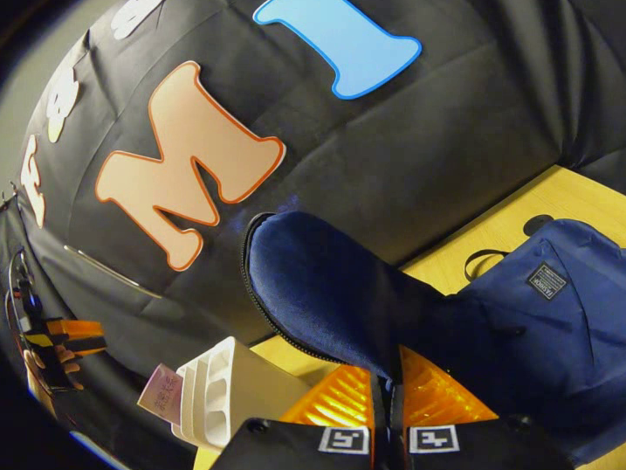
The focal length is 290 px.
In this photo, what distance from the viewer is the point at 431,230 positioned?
0.51m

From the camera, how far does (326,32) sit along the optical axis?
0.33 metres

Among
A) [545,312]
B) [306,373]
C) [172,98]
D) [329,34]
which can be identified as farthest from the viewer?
[306,373]

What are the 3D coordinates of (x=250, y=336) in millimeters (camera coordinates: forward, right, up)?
(770, -200, -330)

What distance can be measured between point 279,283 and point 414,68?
0.41 metres

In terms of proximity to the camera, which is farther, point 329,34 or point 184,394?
point 184,394

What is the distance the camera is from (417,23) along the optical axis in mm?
299

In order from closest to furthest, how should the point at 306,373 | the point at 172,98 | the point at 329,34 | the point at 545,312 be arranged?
the point at 545,312 < the point at 329,34 < the point at 172,98 < the point at 306,373

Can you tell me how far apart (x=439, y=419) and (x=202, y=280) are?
2.086 ft

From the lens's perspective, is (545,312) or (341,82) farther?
(341,82)

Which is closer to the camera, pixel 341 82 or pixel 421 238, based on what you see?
pixel 341 82

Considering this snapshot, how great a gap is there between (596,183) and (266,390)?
2.168ft

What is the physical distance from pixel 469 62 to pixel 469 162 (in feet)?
0.65

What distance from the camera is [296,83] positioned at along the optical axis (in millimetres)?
380

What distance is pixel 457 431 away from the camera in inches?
2.11

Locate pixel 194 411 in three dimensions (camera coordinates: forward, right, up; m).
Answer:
(0.421, -0.270, -0.384)

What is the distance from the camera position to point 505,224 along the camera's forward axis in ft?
1.33

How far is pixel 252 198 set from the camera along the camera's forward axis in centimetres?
48.7

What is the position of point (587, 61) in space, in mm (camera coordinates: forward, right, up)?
(228, 466, 383)

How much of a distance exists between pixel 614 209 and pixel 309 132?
0.48m

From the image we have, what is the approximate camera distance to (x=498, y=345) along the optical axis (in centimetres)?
19.7

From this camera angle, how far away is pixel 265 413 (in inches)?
13.26
